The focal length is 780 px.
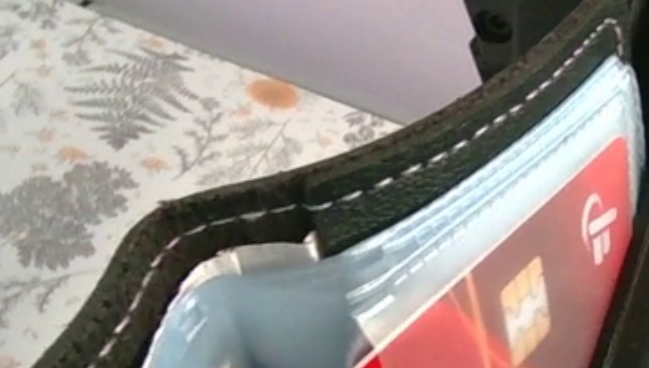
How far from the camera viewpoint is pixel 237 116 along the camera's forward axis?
2.396ft

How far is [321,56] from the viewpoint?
845mm

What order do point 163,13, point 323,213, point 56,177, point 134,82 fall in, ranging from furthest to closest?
point 163,13, point 134,82, point 56,177, point 323,213

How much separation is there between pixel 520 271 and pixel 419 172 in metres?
0.018

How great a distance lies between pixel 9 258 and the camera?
0.563 meters

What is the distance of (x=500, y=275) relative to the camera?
80mm

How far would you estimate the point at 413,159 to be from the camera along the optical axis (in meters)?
0.075

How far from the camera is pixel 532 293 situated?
0.279 ft

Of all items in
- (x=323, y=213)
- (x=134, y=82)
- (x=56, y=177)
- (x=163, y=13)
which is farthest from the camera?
(x=163, y=13)

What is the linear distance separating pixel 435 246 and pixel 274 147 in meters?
0.634

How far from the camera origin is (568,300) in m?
0.091

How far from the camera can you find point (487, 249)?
0.079 meters

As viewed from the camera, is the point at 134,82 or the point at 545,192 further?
the point at 134,82

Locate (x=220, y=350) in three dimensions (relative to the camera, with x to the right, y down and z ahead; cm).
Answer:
(-0.9, 1.4, 7.0)

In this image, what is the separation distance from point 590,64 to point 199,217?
1.94 inches

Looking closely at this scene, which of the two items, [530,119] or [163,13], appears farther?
[163,13]

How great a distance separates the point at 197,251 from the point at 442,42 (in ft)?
2.443

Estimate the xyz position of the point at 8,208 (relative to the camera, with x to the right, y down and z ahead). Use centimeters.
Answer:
(-21.2, 2.0, 59.9)

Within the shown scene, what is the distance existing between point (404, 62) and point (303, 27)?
107 mm

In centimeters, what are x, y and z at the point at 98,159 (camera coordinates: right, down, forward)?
(-16.7, -1.6, 65.6)

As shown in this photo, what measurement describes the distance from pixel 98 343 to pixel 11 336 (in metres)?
0.486

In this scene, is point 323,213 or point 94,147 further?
point 94,147

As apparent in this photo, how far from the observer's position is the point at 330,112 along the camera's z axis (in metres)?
0.760
